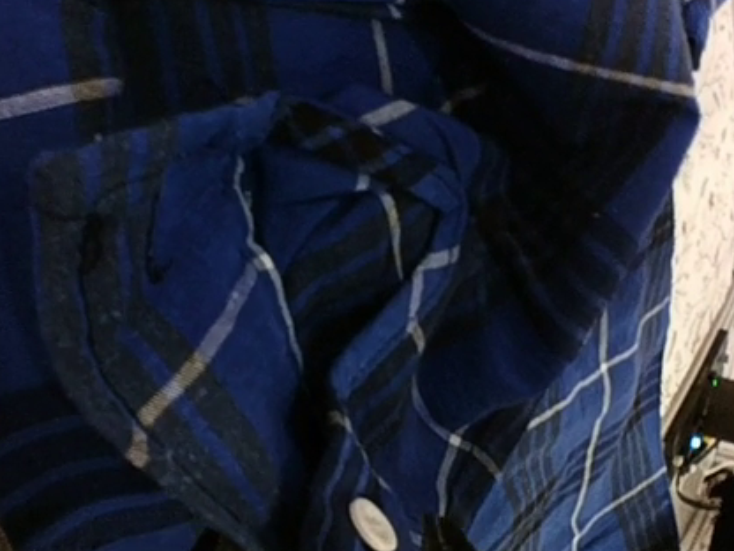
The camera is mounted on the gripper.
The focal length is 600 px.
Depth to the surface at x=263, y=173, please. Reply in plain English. The surface at x=263, y=173 sits about 117 millimeters away.
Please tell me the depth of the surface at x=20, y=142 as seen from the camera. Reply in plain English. Roughly 78 millimeters from the viewpoint.
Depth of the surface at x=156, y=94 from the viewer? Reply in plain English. 102 millimeters from the camera.
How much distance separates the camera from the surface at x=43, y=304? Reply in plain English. It's roughly 78 millimeters from the lens.
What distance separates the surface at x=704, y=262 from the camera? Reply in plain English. Approximately 467 millimeters.
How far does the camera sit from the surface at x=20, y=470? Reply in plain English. The depth is 88 millimeters.
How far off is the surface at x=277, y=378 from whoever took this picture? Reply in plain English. Estimated at 116 millimeters.
